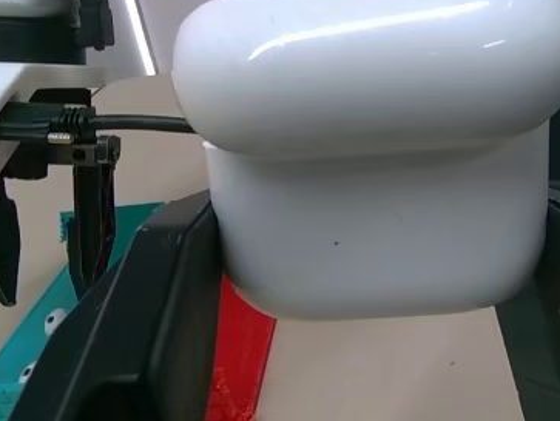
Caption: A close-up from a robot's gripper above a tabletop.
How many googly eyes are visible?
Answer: There are two googly eyes visible.
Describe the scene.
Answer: A glossy white rounded object with a seam across it is held up close between dark gripper fingers. Below it is a beige surface with a red item and a teal item with googly eyes. Another black mechanical gripper with a cable is visible at the left.
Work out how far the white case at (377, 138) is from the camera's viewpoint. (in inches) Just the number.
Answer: 2.9
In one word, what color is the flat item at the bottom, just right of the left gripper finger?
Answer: Red
